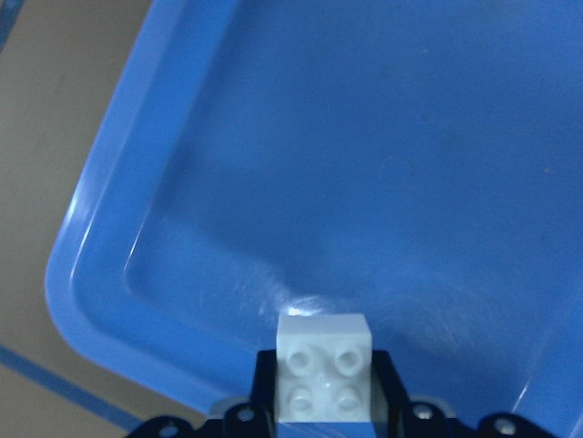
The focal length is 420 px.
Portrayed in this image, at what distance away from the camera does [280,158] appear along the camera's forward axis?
0.216 meters

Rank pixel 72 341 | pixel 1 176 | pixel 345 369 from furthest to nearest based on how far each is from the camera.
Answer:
pixel 1 176, pixel 72 341, pixel 345 369

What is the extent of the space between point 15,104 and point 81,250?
9.4cm

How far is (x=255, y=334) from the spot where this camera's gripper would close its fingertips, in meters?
0.074

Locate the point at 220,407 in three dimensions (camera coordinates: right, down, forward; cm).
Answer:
(-2.0, 5.1, 11.6)

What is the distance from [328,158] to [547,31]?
0.120 m

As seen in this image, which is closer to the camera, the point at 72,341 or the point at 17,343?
the point at 72,341

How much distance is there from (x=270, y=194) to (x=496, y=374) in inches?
5.96

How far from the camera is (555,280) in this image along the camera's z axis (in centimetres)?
21.5

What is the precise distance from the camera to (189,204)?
0.221 meters

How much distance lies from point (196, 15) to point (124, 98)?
49mm

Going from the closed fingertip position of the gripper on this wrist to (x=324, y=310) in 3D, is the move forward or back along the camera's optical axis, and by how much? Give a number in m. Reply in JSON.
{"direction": "forward", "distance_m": 0.063}

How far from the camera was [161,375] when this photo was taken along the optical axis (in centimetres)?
20.0

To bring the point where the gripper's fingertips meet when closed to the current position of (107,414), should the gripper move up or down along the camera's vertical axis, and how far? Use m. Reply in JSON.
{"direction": "down", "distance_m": 0.053}

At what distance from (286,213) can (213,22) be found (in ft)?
0.323

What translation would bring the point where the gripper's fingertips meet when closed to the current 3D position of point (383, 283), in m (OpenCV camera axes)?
(0.034, -0.025, 0.060)

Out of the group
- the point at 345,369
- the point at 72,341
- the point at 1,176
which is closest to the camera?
the point at 345,369

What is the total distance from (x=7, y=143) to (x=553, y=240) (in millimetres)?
289

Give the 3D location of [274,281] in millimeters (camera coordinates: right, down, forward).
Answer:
(-10, 32, 223)

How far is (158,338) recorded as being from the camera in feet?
0.694

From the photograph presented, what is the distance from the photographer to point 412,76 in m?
0.207

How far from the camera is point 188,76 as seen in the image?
20.4cm

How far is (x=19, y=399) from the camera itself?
9.53 inches

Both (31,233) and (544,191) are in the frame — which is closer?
(544,191)

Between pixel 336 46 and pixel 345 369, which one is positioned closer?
pixel 345 369

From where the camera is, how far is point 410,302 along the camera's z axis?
220 mm

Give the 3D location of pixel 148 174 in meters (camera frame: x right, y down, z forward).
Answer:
(-0.073, -0.023, 0.212)
